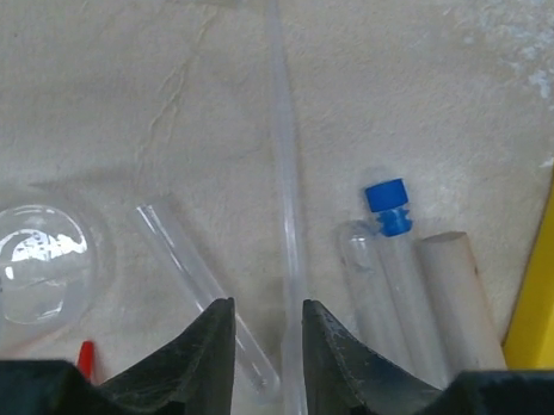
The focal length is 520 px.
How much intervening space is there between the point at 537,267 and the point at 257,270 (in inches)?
3.59

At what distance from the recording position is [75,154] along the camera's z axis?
17.7cm

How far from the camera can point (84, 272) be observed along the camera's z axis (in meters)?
0.177

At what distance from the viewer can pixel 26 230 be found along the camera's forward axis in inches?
6.98

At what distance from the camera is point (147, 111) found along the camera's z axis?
0.578 feet

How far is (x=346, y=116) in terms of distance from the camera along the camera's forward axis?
0.175m

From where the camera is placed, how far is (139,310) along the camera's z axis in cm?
17.7

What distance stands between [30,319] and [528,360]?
163 mm

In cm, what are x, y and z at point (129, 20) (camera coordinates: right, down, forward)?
(-5.1, -6.5, 17.6)

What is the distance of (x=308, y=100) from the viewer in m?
0.175

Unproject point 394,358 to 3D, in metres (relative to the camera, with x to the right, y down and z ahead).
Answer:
(0.039, 0.050, 0.174)

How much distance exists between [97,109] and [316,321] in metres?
0.109

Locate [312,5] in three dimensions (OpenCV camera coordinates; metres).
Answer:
(0.012, -0.069, 0.175)

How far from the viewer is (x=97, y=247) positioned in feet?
0.581

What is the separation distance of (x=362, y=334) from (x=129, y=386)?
0.358ft

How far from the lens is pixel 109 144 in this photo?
0.177 m

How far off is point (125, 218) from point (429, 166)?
10.4cm

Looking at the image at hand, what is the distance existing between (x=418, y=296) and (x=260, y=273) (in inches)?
2.06
